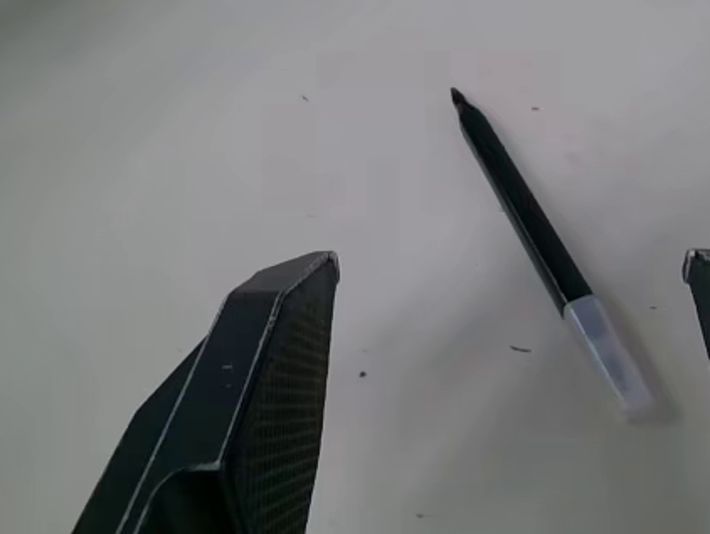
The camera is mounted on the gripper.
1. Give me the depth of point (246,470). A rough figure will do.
6 centimeters
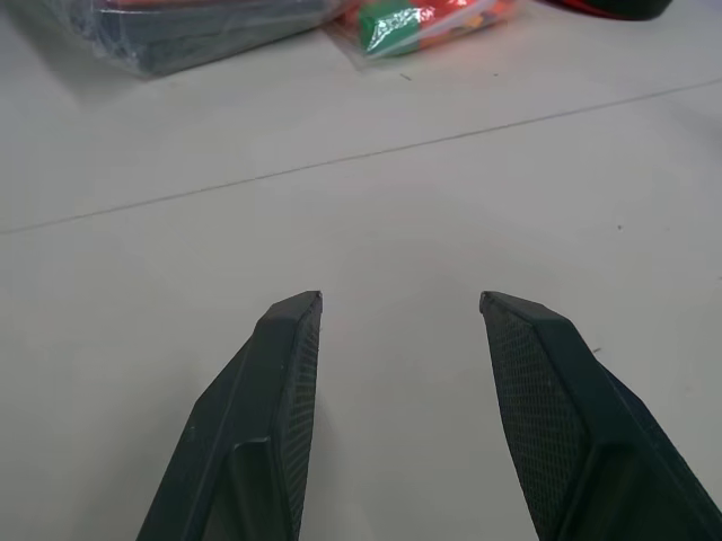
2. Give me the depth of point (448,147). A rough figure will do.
28 centimeters
